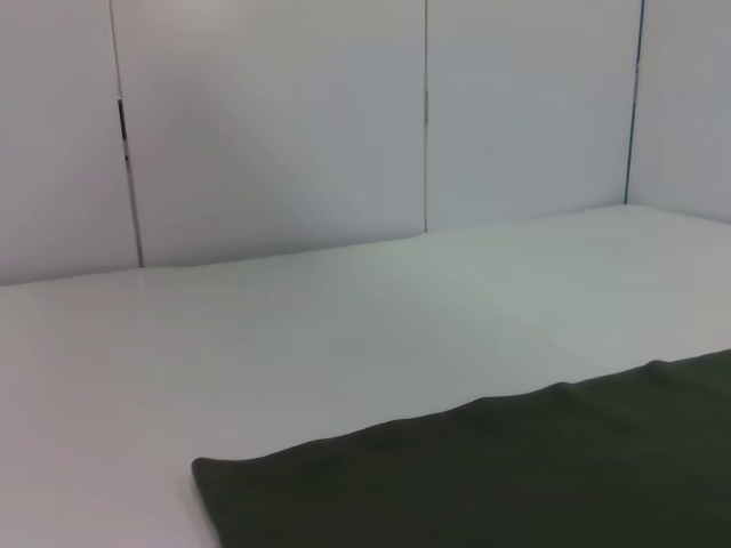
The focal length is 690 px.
Euclidean point x=335, y=504–point x=552, y=180 (cm)	79.8
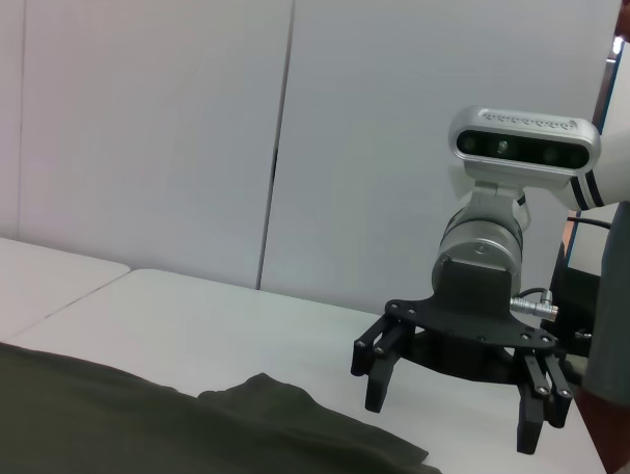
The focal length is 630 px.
Euclidean point x=233, y=93–point x=175, y=108 (cm)	8.6
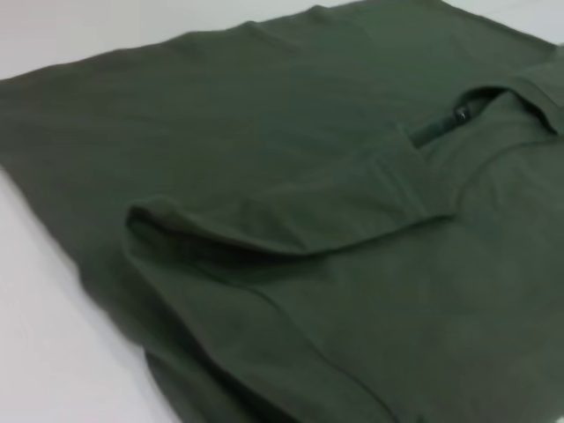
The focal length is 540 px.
Euclidean point x=224, y=192–point x=330, y=185 (cm)	6.8
